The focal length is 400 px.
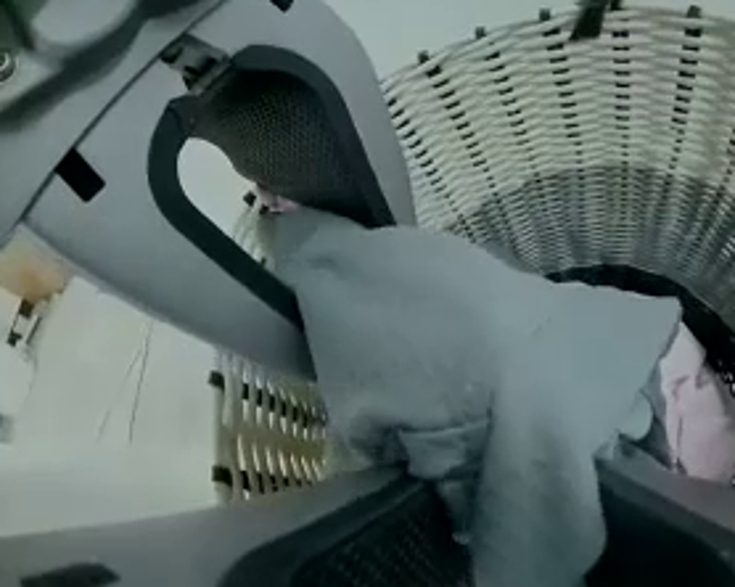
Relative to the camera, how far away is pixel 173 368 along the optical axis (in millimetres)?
1073

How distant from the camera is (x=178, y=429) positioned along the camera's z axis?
0.992 m

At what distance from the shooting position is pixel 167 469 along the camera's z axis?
96.6 centimetres

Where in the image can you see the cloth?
(479,363)

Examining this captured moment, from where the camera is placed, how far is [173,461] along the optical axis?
38.23 inches

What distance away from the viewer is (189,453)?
37.21 inches

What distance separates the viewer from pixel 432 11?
2.433ft
